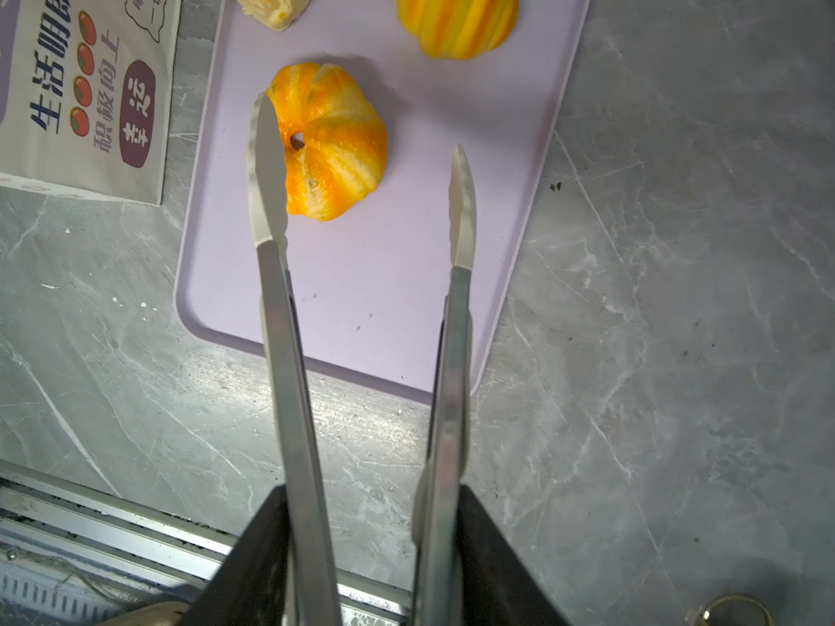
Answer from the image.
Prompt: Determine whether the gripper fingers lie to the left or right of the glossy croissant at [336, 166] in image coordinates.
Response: right

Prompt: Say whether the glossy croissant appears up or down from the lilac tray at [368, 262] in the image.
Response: up

